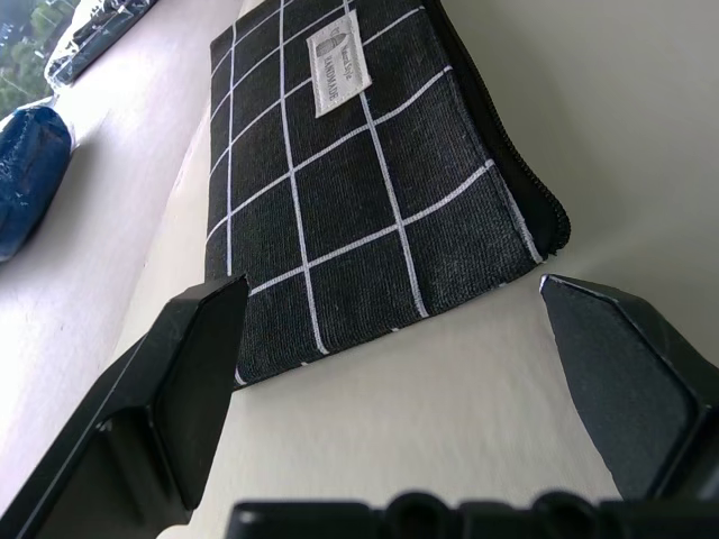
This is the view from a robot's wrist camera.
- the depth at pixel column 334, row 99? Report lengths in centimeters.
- 16.6 cm
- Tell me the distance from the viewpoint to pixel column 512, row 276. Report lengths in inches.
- 4.2 in
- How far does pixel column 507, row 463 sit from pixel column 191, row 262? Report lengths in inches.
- 6.2 in
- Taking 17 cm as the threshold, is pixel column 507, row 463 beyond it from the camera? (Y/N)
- N
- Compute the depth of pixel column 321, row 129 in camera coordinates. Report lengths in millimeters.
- 163 mm
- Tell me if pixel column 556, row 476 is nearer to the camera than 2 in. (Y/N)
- N
